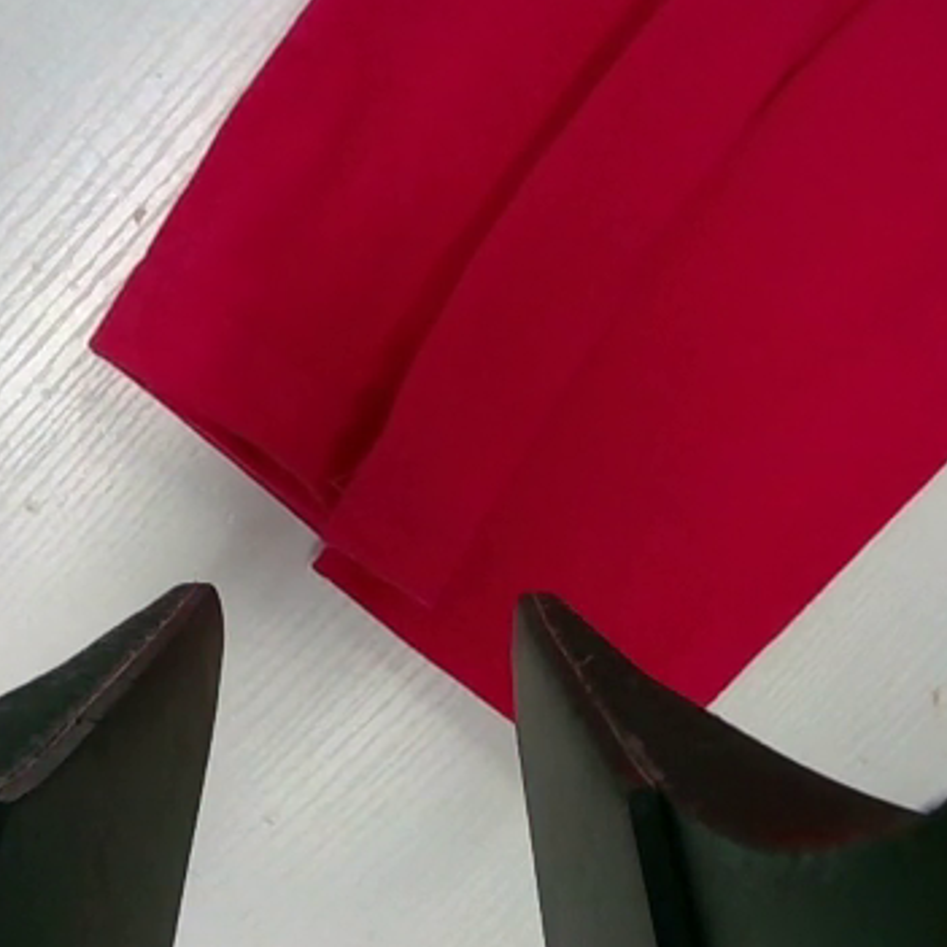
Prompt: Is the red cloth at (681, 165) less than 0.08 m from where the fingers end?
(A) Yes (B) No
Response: (B) No

